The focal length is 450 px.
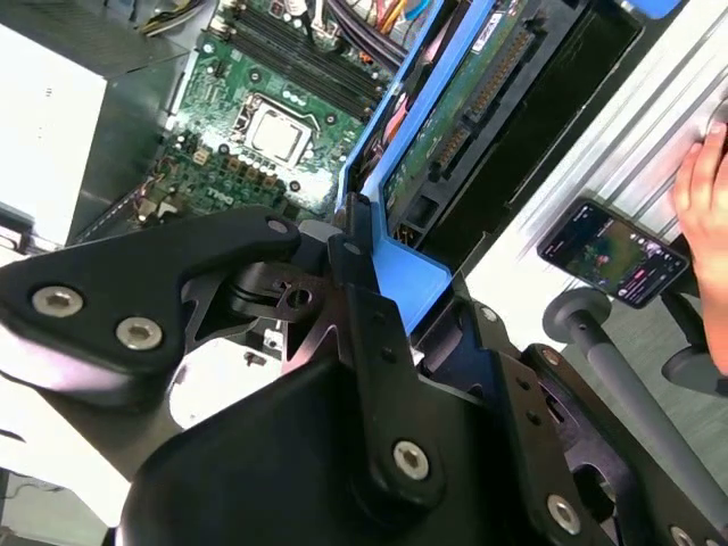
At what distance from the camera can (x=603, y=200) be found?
1.548 feet

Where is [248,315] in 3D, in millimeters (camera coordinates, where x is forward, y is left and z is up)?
(106, 27, -11)

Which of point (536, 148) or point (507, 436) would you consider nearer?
point (507, 436)

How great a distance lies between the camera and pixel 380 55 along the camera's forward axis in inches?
12.70

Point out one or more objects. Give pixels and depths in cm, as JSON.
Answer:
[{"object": "blue carrier", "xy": [415, 279], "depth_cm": 13.3}]

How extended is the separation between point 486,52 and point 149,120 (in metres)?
0.335

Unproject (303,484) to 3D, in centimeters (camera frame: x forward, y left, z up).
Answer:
(6.2, 0.8, -3.0)

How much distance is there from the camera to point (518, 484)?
0.236 feet

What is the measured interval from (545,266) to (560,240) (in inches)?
1.72

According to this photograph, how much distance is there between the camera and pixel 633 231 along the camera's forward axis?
47.8 cm

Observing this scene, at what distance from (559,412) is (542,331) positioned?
489 millimetres

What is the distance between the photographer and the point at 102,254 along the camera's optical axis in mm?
77

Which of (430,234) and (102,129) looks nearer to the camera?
(430,234)

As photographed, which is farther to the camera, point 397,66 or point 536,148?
point 397,66

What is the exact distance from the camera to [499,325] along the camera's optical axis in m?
0.124

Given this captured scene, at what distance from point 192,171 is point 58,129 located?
16.2cm

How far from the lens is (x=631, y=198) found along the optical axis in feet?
1.545

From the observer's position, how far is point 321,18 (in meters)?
0.339
